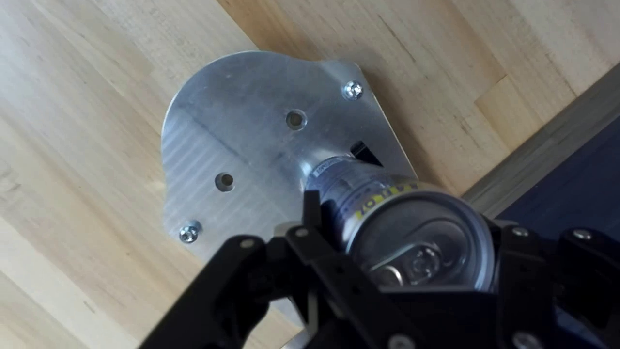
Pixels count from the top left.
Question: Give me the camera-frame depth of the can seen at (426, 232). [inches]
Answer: 5.3

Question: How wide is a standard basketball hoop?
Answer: A standard basketball hoop is 18 inches, or about 46 centimeters, across on the inside.

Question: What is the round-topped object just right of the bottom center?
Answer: A drink can.

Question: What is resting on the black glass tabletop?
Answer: The tabletop is light wood, not black glass.

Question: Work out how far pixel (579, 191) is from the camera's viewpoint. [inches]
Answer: 42.0

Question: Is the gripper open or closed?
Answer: It is partly open, with its fingers apart and something between them.

